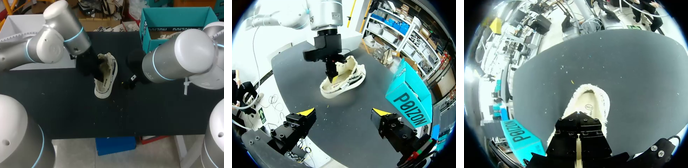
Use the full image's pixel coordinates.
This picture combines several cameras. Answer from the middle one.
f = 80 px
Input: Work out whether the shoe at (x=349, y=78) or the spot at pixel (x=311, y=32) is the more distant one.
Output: spot at pixel (x=311, y=32)
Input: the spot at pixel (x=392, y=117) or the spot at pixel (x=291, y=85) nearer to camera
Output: spot at pixel (x=392, y=117)
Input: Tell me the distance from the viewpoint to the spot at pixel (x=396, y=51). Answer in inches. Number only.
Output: 60.9
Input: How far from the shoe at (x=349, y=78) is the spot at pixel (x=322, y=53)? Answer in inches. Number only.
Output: 6.3
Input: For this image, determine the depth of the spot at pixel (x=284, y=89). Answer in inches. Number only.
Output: 11.6
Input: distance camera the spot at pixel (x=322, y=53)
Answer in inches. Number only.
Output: 7.0
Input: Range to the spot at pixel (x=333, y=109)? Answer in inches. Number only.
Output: 11.9
